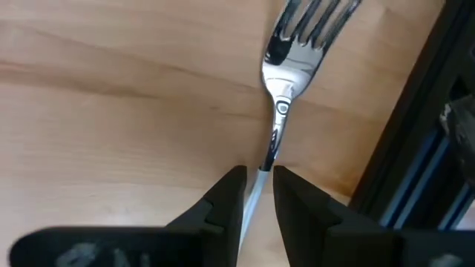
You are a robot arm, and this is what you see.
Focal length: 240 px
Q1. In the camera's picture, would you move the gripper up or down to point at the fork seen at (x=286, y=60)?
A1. Up.

